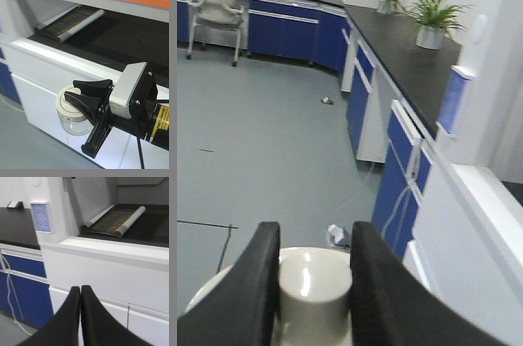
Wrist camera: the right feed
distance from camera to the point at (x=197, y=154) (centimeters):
238
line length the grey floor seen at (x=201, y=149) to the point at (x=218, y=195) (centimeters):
54
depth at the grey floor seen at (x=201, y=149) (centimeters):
244
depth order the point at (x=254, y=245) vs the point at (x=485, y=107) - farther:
point at (x=485, y=107)
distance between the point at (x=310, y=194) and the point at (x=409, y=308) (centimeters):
214
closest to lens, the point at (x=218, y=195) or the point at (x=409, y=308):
point at (x=409, y=308)
